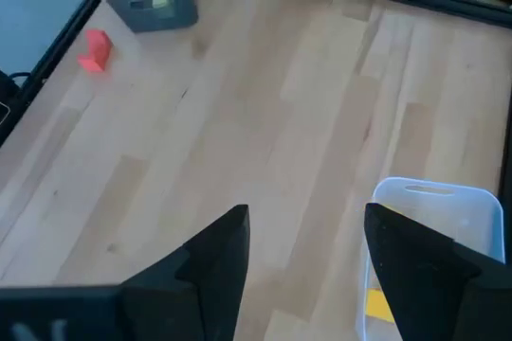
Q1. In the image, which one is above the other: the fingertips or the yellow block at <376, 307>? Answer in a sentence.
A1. In the image, the fingertips are above the yellow block at <376, 307>.

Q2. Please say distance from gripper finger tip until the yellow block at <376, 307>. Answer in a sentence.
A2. The distance from the fingertips to the yellow block at <376, 307> is 31.2cm.

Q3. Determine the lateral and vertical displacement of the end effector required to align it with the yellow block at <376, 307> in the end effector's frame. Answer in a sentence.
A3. To line the gripper up with the yellow block at <376, 307> in its own frame, it should move 10.5cm to the right and 22.5cm down.

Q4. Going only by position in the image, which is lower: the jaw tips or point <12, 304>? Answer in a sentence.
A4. In the image, point <12, 304> appears lower than the jaw tips.

